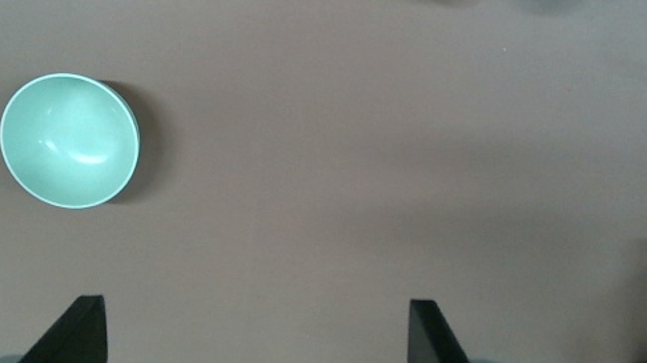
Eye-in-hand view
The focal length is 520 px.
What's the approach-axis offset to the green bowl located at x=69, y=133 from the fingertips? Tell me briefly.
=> 38.8 centimetres more.
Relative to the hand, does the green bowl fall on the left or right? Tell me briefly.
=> Hmm, left.
